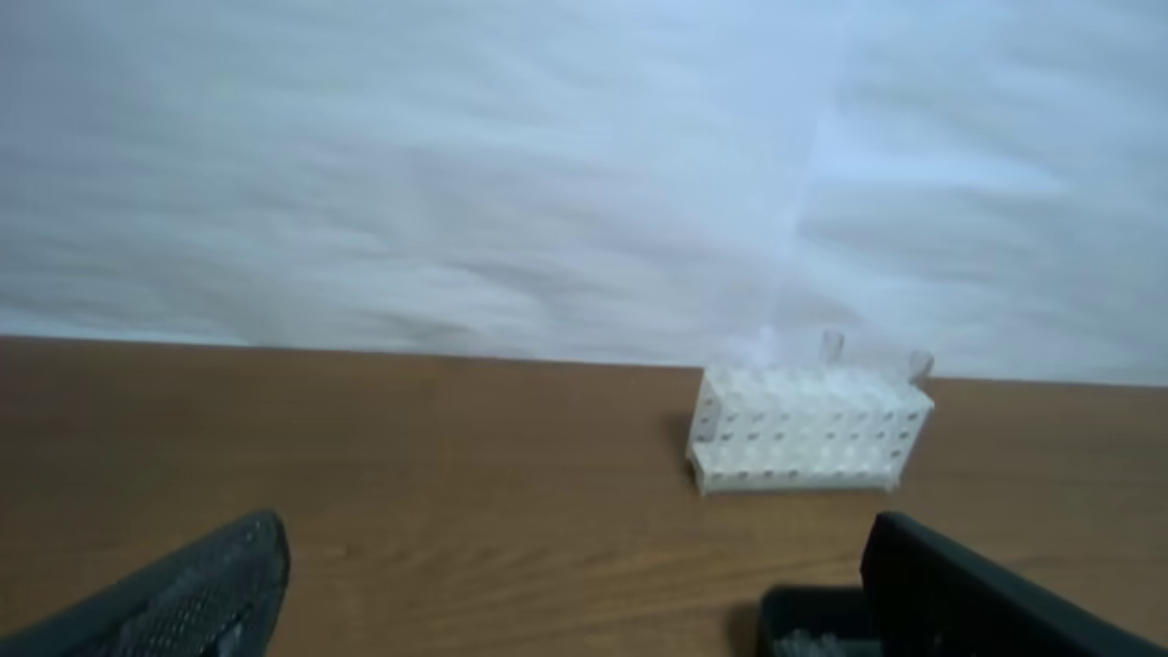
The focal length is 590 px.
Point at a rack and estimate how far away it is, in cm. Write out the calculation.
Pixel: (807, 429)
Edges: (694, 416), (932, 409)
Span in the image = sqrt((932 - 694)^2 + (416 - 409)^2) = 238 px
Actual span: about 19.0 cm
Depth = focal length * actual span / span in the image = 590 * 19.0 / 238 = 47.1 cm
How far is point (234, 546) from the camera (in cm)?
8.3
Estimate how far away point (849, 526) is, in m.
0.47
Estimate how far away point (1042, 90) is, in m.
0.54
